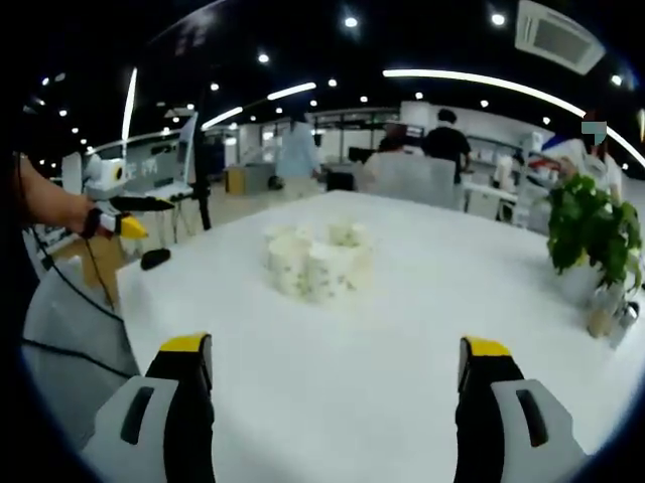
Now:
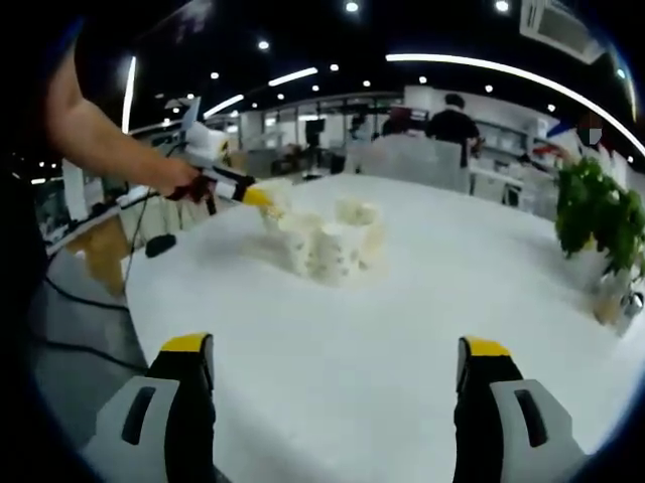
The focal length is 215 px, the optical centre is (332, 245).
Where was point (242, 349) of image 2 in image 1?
[233, 365]
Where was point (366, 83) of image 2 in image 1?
[363, 98]
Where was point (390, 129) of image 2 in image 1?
[386, 145]
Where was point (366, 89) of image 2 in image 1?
[363, 104]
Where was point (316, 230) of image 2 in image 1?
[305, 254]
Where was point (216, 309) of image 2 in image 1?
[208, 325]
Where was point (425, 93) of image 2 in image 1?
[421, 108]
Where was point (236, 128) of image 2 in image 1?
[234, 140]
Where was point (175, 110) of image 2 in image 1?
[175, 119]
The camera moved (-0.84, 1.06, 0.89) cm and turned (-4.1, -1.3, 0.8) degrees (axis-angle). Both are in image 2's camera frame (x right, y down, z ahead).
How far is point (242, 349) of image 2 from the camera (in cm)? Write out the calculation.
Same point in image 1: (233, 365)
Lens distortion: too large to triangulate
Depth by eye ≈ 21.6 cm
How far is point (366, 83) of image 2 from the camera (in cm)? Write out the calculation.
Same point in image 1: (363, 98)
Lens distortion: too large to triangulate
Depth by eye ≈ 420.3 cm
